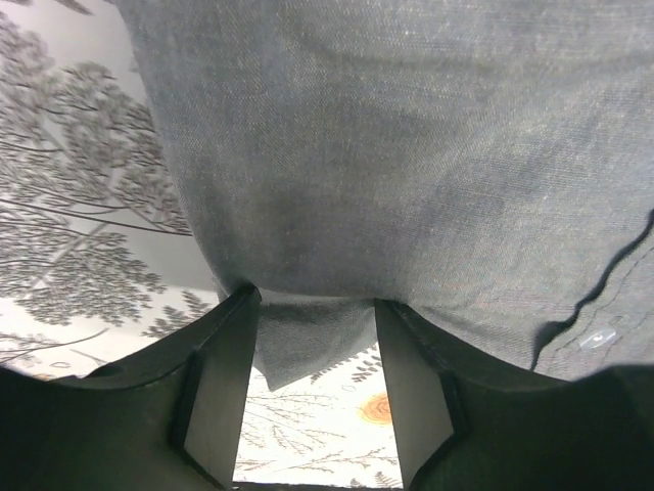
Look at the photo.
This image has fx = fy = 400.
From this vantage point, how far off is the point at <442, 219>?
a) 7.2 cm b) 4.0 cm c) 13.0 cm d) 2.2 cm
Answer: c)
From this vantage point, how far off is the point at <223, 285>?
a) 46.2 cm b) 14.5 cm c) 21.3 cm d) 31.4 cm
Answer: b)
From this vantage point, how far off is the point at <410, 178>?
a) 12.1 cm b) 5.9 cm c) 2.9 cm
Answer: a)
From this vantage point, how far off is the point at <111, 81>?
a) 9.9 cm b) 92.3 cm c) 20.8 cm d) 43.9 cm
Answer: a)
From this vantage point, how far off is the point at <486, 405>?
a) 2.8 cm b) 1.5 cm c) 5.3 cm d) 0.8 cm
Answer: c)
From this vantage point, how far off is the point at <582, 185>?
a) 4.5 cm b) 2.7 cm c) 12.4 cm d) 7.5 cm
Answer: c)
